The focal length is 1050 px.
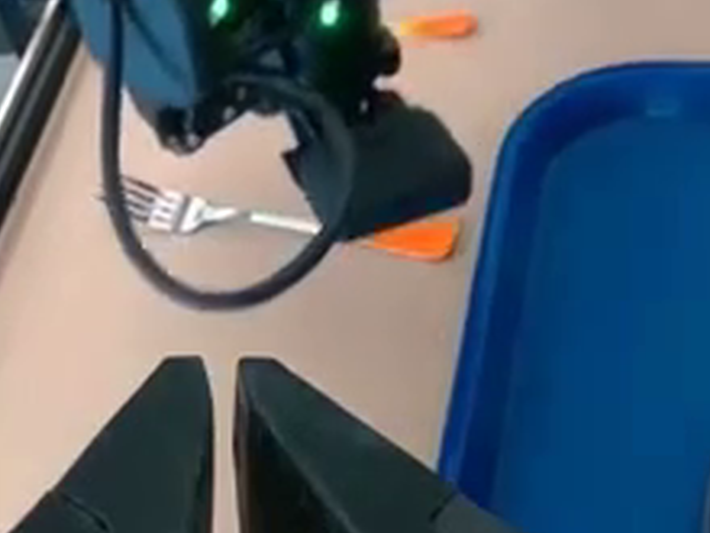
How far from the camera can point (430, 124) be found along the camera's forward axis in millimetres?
457

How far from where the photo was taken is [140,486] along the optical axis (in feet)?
0.239

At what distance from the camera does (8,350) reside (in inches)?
24.51

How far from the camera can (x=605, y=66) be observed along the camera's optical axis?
0.628 metres

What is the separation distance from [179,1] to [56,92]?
1.403 ft

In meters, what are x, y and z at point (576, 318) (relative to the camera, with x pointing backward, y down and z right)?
(-0.560, 0.025, 0.106)

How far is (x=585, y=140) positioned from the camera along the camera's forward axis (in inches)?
24.64

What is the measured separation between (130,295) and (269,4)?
0.272 metres

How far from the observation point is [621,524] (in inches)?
19.35

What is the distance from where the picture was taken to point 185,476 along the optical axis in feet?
0.248

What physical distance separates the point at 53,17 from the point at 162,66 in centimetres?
45.6

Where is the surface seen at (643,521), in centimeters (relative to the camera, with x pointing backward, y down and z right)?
(-49.1, 10.9, 12.0)

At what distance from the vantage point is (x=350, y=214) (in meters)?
0.436

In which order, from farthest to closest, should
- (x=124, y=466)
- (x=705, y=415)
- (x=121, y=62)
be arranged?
(x=705, y=415) → (x=121, y=62) → (x=124, y=466)

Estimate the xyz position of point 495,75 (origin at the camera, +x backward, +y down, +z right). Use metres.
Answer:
(-0.701, -0.123, 0.086)

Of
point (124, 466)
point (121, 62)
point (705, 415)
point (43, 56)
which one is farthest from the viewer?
point (43, 56)

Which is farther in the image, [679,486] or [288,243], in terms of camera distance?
[288,243]

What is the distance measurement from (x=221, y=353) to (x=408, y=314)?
106 millimetres

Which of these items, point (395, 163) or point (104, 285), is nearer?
point (395, 163)

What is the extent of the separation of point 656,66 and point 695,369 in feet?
0.598

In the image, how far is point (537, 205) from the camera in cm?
60.5

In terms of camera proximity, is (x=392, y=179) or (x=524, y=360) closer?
(x=392, y=179)

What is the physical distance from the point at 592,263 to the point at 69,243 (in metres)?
0.318
